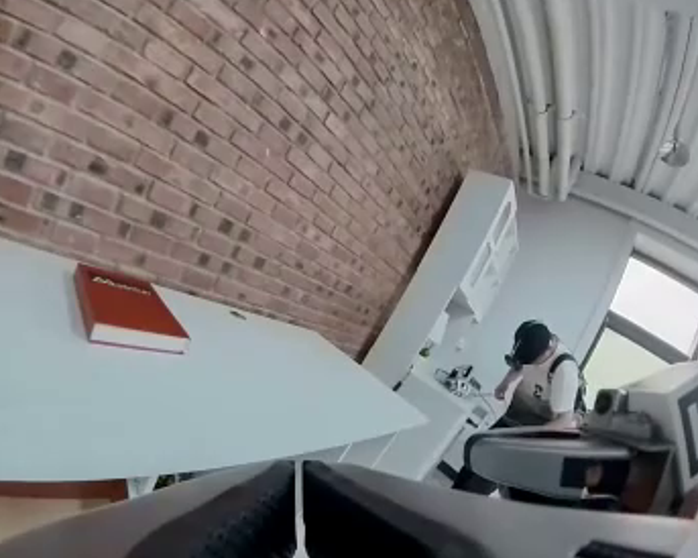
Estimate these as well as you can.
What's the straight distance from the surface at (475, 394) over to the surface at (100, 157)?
Straight line: 207.2 cm.
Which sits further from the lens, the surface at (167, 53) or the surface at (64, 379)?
The surface at (167, 53) is more distant.
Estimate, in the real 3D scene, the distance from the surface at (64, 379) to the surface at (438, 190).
Roughly 181.9 cm in a straight line.
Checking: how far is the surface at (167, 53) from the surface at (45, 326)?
It's about 65.9 cm.
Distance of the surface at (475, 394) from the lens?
About 178.8 cm.
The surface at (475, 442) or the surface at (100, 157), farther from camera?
It would be the surface at (100, 157).
